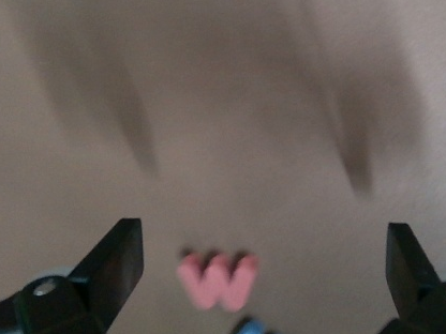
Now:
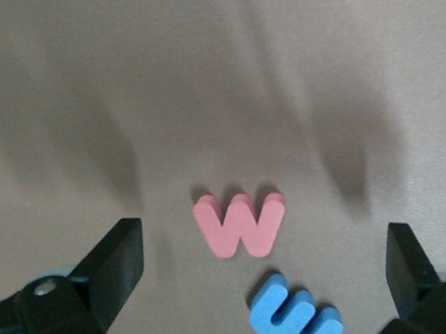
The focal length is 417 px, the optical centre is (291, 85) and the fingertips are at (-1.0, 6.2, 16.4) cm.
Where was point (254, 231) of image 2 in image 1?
[228, 291]
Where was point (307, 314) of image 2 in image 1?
out of view
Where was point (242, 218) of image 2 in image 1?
[218, 280]
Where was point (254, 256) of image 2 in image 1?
[229, 311]
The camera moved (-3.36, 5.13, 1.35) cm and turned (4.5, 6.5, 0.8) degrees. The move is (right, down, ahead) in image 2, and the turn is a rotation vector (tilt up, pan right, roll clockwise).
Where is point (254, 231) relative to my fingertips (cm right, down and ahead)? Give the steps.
Match in image 1: (228, 291)
Lens distortion: small
With the camera's turn undone = (228, 291) rotated by (-4.5, -6.5, -0.8) degrees = (178, 341)
Shift in y = 341 - 231 = 110 px
Pixels from centre = 341 - 85 = 256 px
Depth = (focal length * move down - pixels from centre * move ahead) / shift = (417 * 5.13 - 256 * 1.35) / 110 = (2139.21 - 345.6) / 110 = 1793.61 / 110 = 16.3 cm
Right of the camera = (x - centre x) * depth / focal length = (254 - 291) * 16.3 / 417 = -1.4 cm
Down from the camera = (y - centre y) * depth / focal length = (231 - 85) * 16.3 / 417 = 5.7 cm
From the fingertips = (right, down, depth) - fingertips = (-1.4, 5.7, 16.3) - (-1.0, 6.2, 16.4) = (-0.4, -0.5, -0.1) cm
If I closed now, would that point be between the fingertips? yes
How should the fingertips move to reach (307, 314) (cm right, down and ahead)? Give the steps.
Match in image 1: out of view, so can't triangulate
Estimated depth ~ 17.0 cm
Right of the camera = (x - centre x) * depth / focal length = (307 - 291) * 17.0 / 417 = 0.7 cm
Down from the camera = (y - centre y) * depth / focal length = (314 - 85) * 17.0 / 417 = 9.3 cm
From the fingertips = (right, down, depth) - fingertips = (0.7, 9.3, 17.0) - (-1.0, 6.2, 16.4) = (1.7, 3.1, 0.6) cm
If I closed now, would that point be between the fingertips? no
